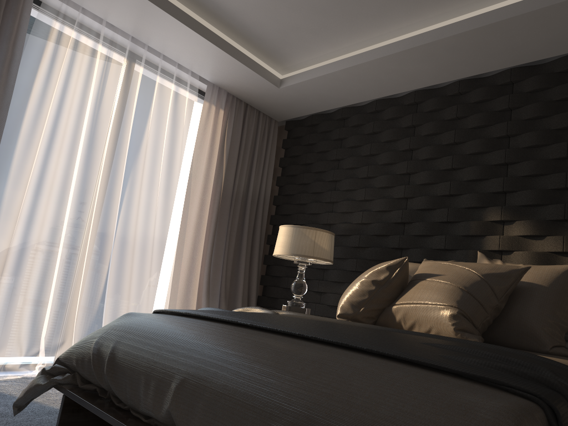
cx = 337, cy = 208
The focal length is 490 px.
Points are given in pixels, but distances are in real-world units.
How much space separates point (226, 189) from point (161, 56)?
126 cm

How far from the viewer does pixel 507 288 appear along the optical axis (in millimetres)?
2274

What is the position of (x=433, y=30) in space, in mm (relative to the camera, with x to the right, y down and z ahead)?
(642, -1190, 3264)

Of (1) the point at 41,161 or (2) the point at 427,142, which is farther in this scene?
(2) the point at 427,142

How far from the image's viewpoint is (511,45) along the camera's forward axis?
3.17 metres

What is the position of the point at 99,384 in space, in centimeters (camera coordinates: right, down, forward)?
(-90, 66, 184)

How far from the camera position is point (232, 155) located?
4.58 metres

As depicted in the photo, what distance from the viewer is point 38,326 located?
3.17m

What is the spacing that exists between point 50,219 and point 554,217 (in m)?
3.27

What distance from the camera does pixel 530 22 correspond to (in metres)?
2.91

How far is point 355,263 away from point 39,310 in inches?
88.6

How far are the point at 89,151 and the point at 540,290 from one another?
10.1ft

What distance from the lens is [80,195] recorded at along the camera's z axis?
345 cm

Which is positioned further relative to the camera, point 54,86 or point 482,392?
point 54,86

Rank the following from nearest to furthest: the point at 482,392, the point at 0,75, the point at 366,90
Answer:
1. the point at 482,392
2. the point at 0,75
3. the point at 366,90

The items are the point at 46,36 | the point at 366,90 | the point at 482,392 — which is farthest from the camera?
the point at 366,90

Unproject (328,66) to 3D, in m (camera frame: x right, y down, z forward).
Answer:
(-0.08, -1.14, 3.92)

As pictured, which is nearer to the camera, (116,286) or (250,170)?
(116,286)

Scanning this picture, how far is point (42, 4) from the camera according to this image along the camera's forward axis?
3210 mm

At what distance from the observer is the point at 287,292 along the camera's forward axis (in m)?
4.50

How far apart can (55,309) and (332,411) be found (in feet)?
9.69

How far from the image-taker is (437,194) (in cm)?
362

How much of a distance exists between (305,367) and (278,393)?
0.10m
